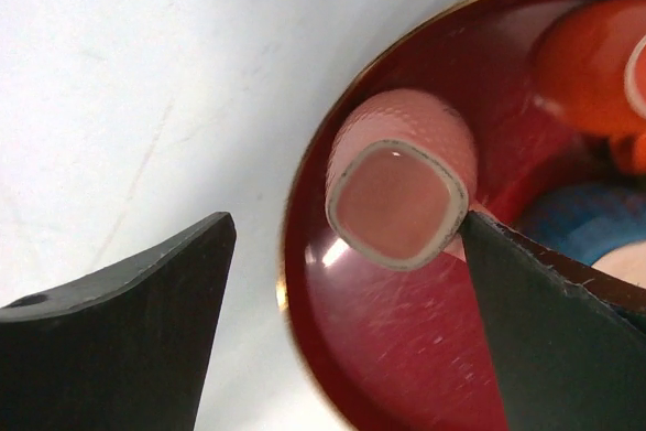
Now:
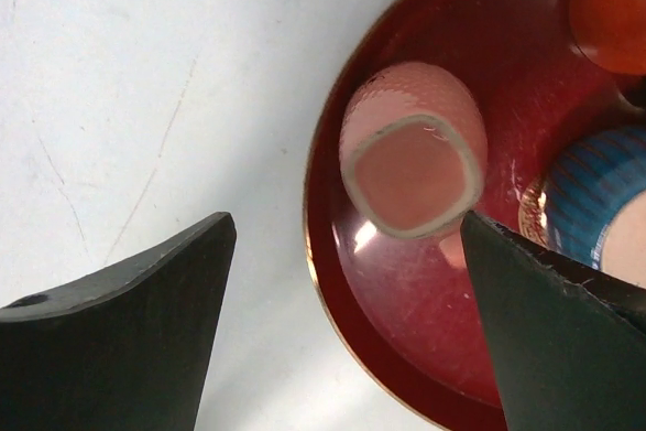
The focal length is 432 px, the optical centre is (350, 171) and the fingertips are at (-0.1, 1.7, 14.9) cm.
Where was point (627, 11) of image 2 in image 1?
[593, 77]
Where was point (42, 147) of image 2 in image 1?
out of view
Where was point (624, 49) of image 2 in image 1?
[589, 110]
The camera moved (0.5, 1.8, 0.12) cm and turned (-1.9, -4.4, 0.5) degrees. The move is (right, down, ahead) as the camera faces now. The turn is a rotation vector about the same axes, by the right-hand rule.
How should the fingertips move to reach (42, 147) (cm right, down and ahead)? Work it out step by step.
Match in image 1: out of view, so can't triangulate
Depth: about 26.4 cm
Right of the camera: about -19.1 cm
Down from the camera: about -1.5 cm
From the fingertips = (right, down, depth) - fingertips = (-19.1, -1.5, 26.4) - (-0.1, 1.7, 14.9) = (-19.0, -3.2, 11.5) cm
Between the fingers? no
